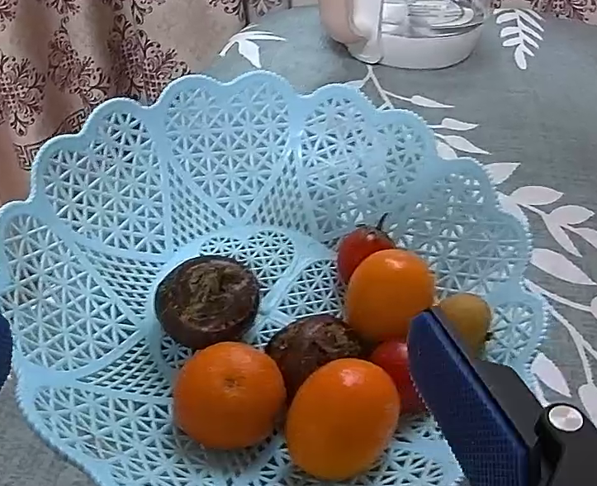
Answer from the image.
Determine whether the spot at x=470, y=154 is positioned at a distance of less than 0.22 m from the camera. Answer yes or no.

no

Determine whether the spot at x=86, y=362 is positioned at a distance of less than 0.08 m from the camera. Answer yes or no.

no

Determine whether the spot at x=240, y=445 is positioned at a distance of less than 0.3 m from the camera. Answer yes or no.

yes

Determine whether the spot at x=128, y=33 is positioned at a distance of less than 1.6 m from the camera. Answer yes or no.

yes

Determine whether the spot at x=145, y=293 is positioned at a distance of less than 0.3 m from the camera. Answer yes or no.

yes

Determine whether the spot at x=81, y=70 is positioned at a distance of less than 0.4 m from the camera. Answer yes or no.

no

